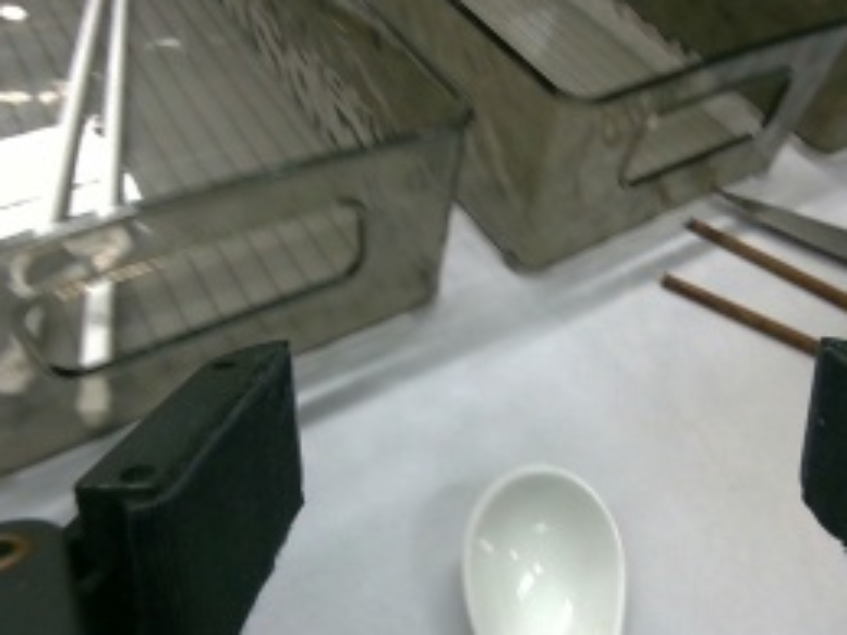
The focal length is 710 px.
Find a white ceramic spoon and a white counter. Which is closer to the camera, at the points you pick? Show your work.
White ceramic spoon: at (544, 587), depth ~ 18.0 cm
White counter: at (590, 381), depth ~ 23.7 cm
Depths: 18.0 < 23.7
Closer to the camera: white ceramic spoon
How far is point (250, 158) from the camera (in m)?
0.27
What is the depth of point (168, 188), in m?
0.26
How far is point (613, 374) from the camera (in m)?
0.24
